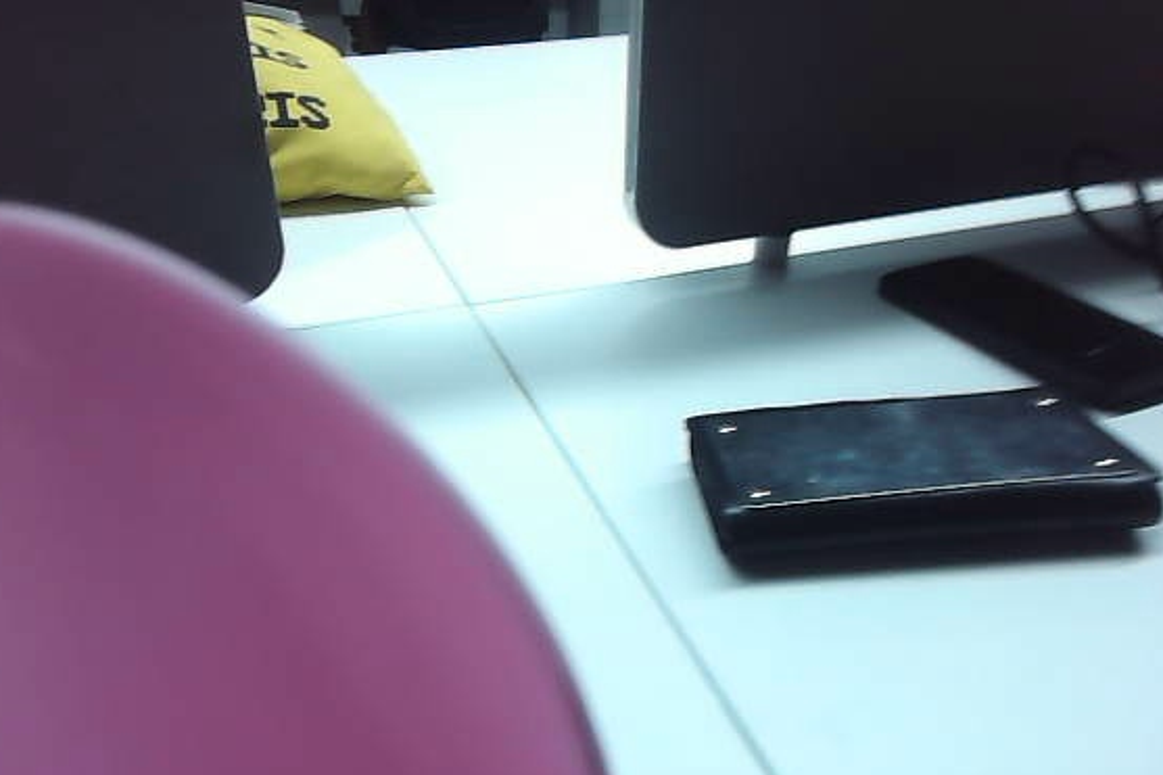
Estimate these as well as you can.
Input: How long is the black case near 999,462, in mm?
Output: 169 millimetres
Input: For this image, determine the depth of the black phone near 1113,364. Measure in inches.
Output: 18.3 inches
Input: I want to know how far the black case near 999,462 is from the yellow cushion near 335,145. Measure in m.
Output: 0.508 metres
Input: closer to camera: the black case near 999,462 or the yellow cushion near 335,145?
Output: the black case
